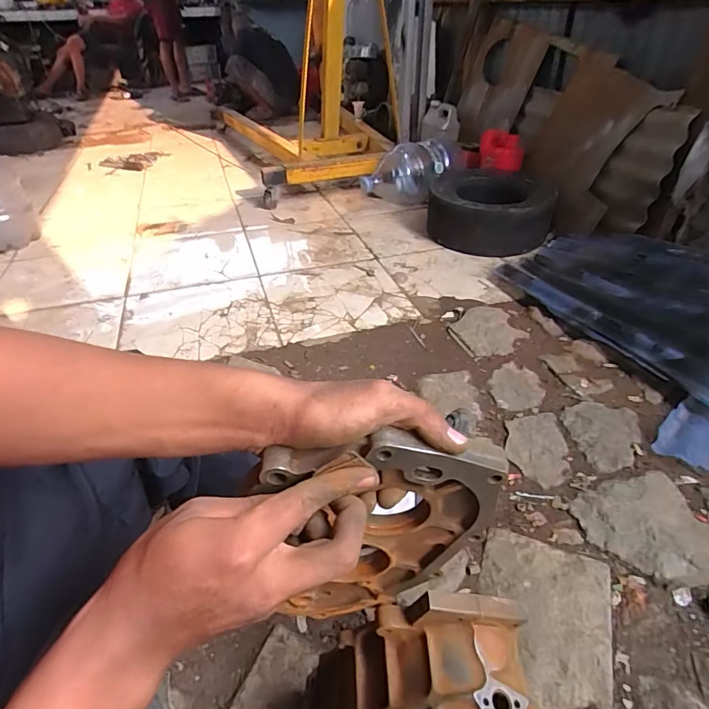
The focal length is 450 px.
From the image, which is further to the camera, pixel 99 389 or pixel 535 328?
pixel 535 328

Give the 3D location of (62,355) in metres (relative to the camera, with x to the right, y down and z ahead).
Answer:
(-0.181, 0.001, 0.280)

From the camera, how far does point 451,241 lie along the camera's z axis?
1.608 meters

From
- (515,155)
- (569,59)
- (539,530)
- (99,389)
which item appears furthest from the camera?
(515,155)

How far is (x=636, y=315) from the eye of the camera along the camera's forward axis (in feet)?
3.578

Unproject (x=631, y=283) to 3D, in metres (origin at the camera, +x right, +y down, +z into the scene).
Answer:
(0.744, -0.191, 1.213)

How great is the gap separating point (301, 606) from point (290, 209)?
1.806 metres

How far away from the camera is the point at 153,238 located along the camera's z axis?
1.776m

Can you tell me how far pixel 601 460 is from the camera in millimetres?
826

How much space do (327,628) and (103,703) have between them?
18.83 inches

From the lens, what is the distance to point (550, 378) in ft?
3.315

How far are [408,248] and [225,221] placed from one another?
2.583 ft

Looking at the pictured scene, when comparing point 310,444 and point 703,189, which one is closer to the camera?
point 310,444

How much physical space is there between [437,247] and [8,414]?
1.502 meters

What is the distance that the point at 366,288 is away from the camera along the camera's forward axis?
55.05 inches

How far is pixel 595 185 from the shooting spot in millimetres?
1432

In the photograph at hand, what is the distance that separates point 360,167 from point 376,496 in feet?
6.169

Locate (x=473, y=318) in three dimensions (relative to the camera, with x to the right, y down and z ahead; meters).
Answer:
(0.317, -0.095, 1.203)

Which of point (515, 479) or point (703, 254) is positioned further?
point (703, 254)

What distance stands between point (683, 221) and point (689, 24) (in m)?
0.487

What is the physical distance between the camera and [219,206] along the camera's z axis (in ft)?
6.716

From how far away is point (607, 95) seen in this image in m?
1.359

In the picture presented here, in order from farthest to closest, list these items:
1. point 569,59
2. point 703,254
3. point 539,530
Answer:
point 569,59
point 703,254
point 539,530
